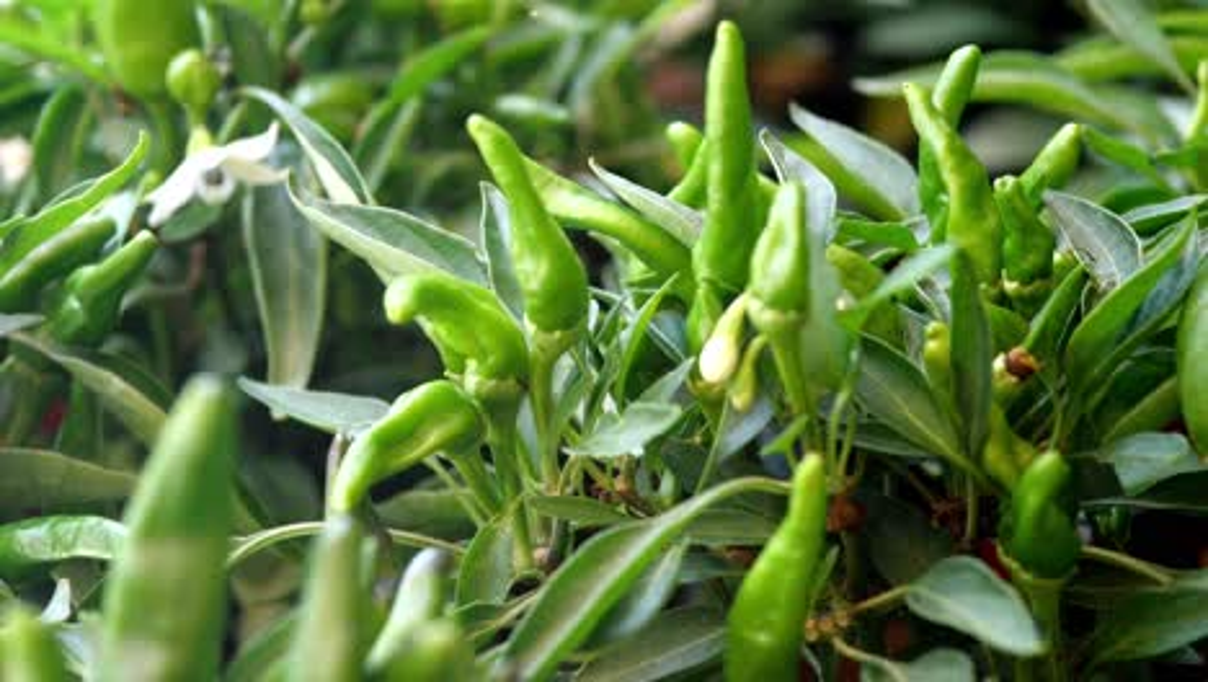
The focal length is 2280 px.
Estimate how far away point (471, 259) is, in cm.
42.1
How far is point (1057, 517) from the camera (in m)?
0.369
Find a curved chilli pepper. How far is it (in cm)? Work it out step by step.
Pixel: (729, 169)
Edge pixels: (726, 290), (729, 21)
Span in the image = √((729 - 726)² + (290 - 21)²) = 269 px
True span ≈ 4.5 cm
Depth = focal length · true span / span in the image = 2280 · 4.5 / 269 = 38.1 cm
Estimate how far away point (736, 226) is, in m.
0.380
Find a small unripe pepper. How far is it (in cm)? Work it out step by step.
Pixel: (535, 238)
Edge pixels: (481, 117), (571, 331)
Span in the image = √((571 - 481)² + (331 - 117)²) = 232 px
True span ≈ 3.9 cm
Depth = focal length · true span / span in the image = 2280 · 3.9 / 232 = 38.3 cm
